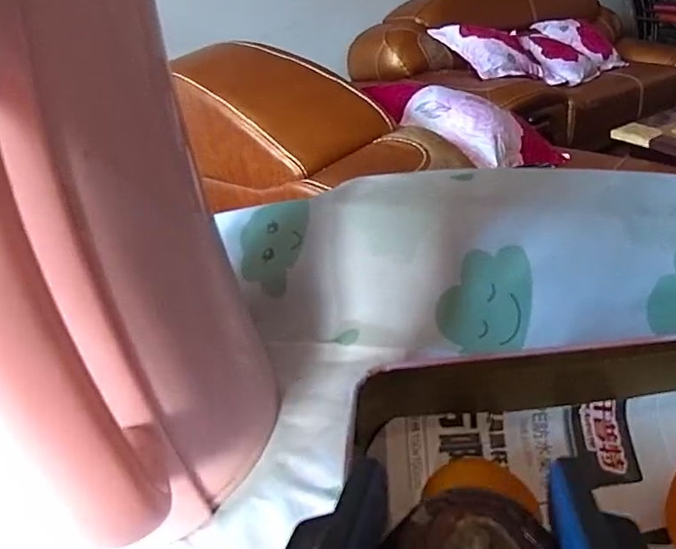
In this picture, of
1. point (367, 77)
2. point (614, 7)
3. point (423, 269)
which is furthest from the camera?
point (614, 7)

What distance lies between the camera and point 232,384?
208 millimetres

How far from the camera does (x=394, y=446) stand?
0.618 feet

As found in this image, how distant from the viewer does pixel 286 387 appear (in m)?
0.25

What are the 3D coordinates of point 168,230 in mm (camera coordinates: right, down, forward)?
(-59, -16, 179)

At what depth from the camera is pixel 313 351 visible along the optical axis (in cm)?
26.5

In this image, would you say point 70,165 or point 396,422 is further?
point 396,422

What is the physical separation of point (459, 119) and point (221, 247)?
108.6 centimetres

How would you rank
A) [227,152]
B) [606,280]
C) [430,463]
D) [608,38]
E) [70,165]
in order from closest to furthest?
1. [70,165]
2. [430,463]
3. [606,280]
4. [227,152]
5. [608,38]

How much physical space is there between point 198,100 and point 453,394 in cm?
108.5

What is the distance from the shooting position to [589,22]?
2.88 meters

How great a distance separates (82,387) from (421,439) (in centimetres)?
12.7

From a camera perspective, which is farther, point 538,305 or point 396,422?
point 538,305

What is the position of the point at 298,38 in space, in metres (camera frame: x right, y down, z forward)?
(-0.232, -1.099, 2.348)

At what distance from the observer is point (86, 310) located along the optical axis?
0.14 metres

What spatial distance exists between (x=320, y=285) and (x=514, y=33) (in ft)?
8.56

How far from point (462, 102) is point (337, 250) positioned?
3.579 ft

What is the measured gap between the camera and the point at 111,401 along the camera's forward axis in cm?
15.7

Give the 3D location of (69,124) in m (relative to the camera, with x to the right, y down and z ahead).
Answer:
(-0.077, -0.043, 0.134)

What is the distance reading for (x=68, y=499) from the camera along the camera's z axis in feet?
0.35

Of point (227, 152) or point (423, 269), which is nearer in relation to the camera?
point (423, 269)

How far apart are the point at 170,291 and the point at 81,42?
0.287 ft

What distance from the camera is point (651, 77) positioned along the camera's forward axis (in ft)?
7.99
